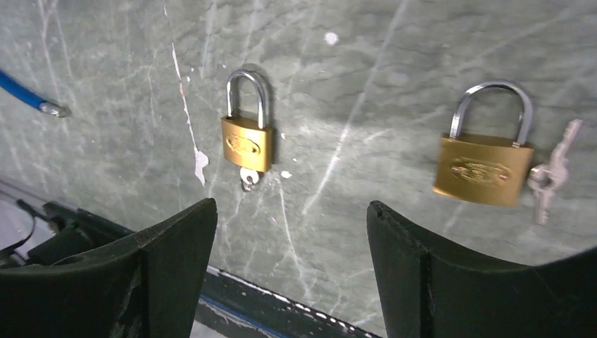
To line the gripper up with the shackle @ (496,84), it needs to move nine centimetres to the right.
Distance from the fingertips to the brass padlock @ (484,161): nine centimetres.
Only counting the approach direction, the shackle @ (496,84) is forward of the fingertip plane by three centimetres.
